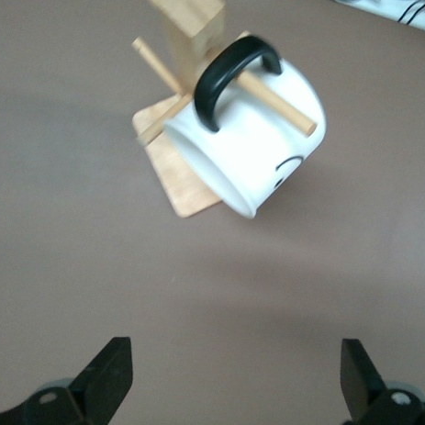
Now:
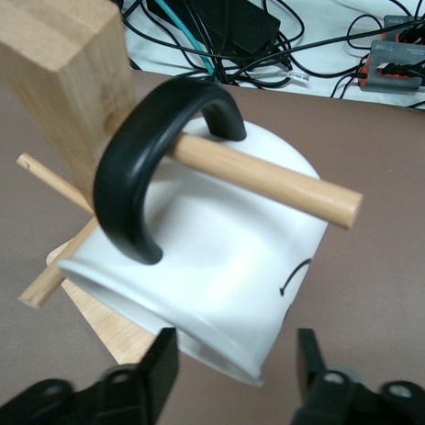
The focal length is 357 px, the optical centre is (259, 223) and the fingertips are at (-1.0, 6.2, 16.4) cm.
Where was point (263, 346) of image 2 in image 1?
[259, 196]
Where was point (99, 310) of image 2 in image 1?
[167, 162]
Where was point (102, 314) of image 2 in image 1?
[168, 166]
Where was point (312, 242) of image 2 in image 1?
[309, 146]
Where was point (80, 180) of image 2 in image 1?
[181, 75]
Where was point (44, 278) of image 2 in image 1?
[152, 129]
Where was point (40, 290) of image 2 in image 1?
[147, 136]
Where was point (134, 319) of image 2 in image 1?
[194, 168]
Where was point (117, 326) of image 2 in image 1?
[177, 177]
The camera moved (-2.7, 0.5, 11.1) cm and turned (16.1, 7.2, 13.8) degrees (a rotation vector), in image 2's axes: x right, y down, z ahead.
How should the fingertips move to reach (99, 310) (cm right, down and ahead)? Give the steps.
Match in image 1: (167, 162)
Lens distortion: small, but there's too little parallax to triangulate reliably
Estimated depth ≈ 36.8 cm
Right of the camera ≈ -16.6 cm
Down from the camera ≈ 9.1 cm
Offset = (right, down, depth) − fingertips = (-16.6, 9.1, 36.8) − (-1.0, 6.2, 16.4) = (-15.6, 2.9, 20.4) cm
Would closing now pinch that exact spot? no
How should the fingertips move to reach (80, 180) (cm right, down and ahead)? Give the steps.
Match in image 1: (181, 75)
Lens distortion: small
With the camera's turn undone = (181, 75) rotated by (-16.1, -7.2, -13.8) degrees = (118, 206)
Parallax in x = 118 − 80 = 38 px
Pixels from centre = 118 − 259 = -141 px
Depth = (focal length × move right − pixels from centre × move ahead) ÷ parallax = (357 × (-2.7) − (-141) × 11.1) ÷ 38 = (-963.9 − (-1565.1)) ÷ 38 = 601.2 ÷ 38 = 15.8 cm
Right of the camera = (x − centre x) × depth ÷ focal length = (80 − 259) × 15.8 ÷ 357 = -7.9 cm
Down from the camera = (y − centre y) × depth ÷ focal length = (180 − 223) × 15.8 ÷ 357 = -1.9 cm
Offset = (right, down, depth) − fingertips = (-7.9, -1.9, 15.8) − (-1.0, 6.2, 16.4) = (-6.9, -8.1, -0.6) cm
Would closing now pinch that exact spot? no
